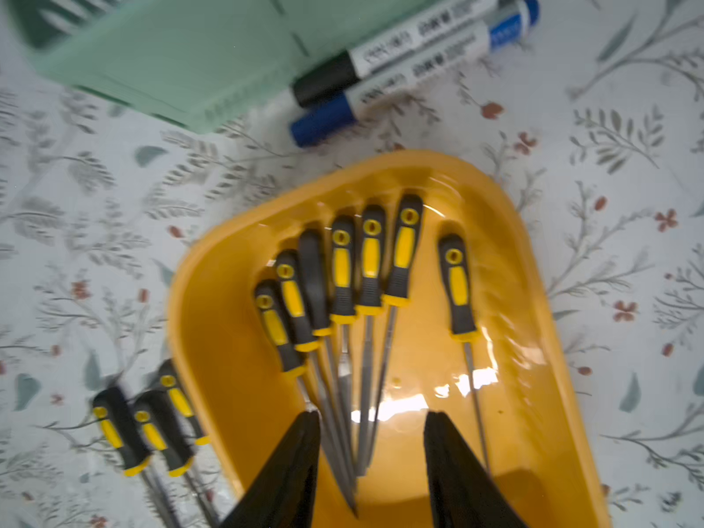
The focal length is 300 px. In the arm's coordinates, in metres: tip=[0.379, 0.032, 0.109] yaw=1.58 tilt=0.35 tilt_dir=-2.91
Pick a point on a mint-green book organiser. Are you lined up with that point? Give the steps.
Mint-green book organiser: pixel (189, 61)
Going straight down, the gripper lands at: (388, 319)
Error right in the image ≈ -0.084 m
Error up in the image ≈ 0.125 m
Image right, in the arm's axes = (cos(yaw), sin(yaw)) = (cos(1.58), sin(1.58)) = (-0.009, 1.000)
Image up, in the arm's axes = (-sin(yaw), cos(yaw)) = (-1.000, -0.009)
Move = error right × image right + error up × image up = -0.084 × (-0.009, 1.000) + 0.125 × (-1.000, -0.009) = (-0.124, -0.085) m
Goal = tip + move = (0.379, 0.032) + (-0.124, -0.085) = (0.255, -0.053) m
Distance to move = √((-0.124)² + (-0.085)²) = 0.150 m
Lined up (within 0.02 m)? 0.150 ≥ 0.02, so no
